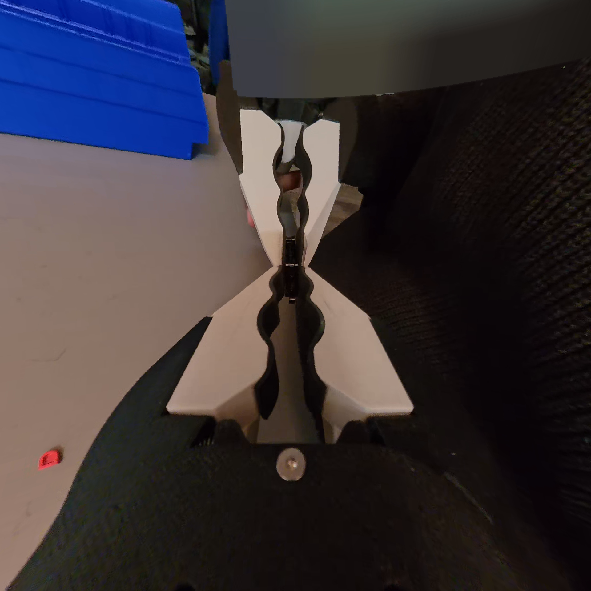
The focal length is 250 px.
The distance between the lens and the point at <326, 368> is 7.5 centimetres.
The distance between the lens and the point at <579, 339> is 9.5 centimetres.
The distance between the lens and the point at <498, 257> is 12.8 centimetres.
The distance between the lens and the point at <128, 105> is 25.6 centimetres.
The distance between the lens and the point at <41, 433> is 14.0 centimetres.
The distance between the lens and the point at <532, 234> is 10.8 centimetres.
